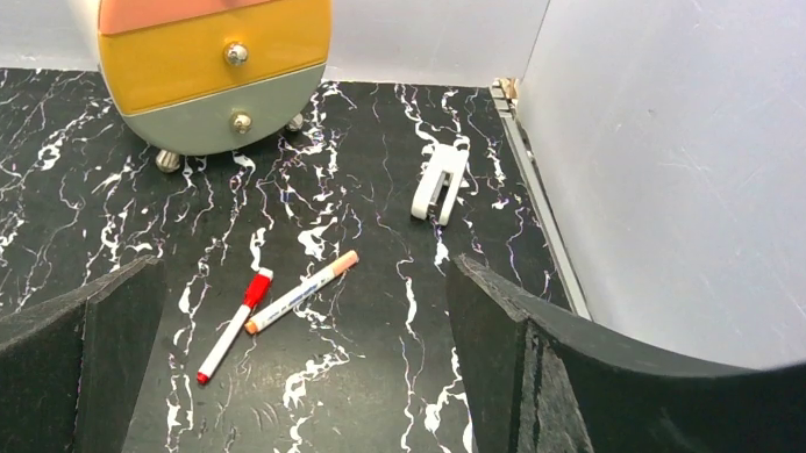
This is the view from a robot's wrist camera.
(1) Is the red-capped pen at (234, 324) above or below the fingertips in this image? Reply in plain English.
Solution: The red-capped pen at (234, 324) appears below the fingertips in the image.
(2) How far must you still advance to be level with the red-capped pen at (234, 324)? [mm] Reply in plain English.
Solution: Looking down the gripper's axis, the fingertips are behind the red-capped pen at (234, 324) by 111 mm.
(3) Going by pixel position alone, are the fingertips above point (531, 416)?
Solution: Yes.
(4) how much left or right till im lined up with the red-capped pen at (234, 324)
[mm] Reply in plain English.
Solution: Centering the tool tip on the red-capped pen at (234, 324) calls for a sideways translation of 69 mm left.
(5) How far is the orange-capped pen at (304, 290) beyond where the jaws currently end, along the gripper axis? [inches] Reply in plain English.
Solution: The forward distance from the fingertips along the gripper's axis to the orange-capped pen at (304, 290) is 5.7 in.
